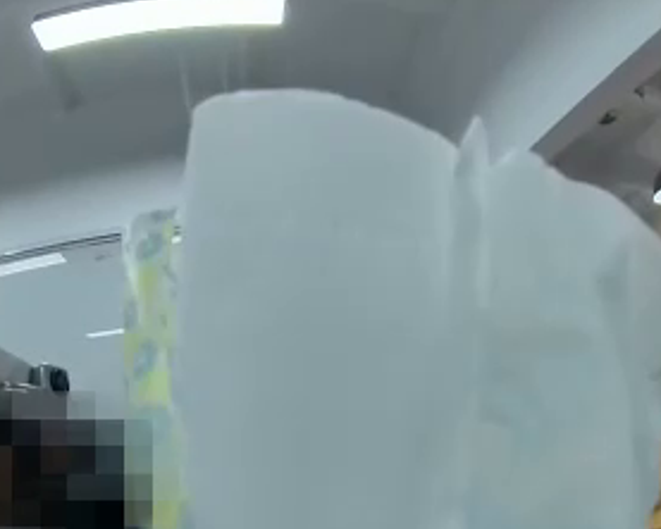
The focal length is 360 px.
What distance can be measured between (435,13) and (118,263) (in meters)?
2.668

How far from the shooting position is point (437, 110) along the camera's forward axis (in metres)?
2.571

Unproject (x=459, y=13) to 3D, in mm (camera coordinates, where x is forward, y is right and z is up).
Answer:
(2179, 756, 1742)

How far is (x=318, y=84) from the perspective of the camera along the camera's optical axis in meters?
2.916

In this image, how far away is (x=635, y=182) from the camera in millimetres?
4080

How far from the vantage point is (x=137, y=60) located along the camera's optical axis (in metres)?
2.490

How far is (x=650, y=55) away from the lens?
0.963 meters

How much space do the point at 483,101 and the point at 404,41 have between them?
3.101 ft

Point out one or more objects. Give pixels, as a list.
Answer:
- packet [414, 461]

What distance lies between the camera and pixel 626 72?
106.8cm

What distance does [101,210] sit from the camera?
109.92 inches

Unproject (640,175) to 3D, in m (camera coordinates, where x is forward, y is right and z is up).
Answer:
(3.918, 4.191, 1.514)

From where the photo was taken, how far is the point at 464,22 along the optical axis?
2145mm
